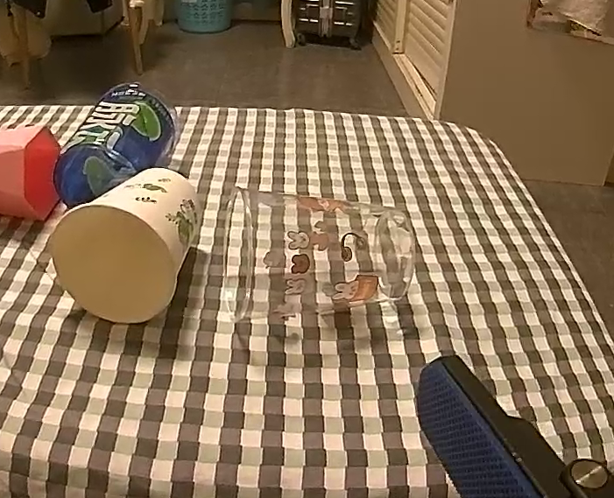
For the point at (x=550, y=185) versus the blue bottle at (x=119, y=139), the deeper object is the point at (x=550, y=185).
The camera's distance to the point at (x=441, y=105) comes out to 139 centimeters.
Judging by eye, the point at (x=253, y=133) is 49 centimeters from the camera.
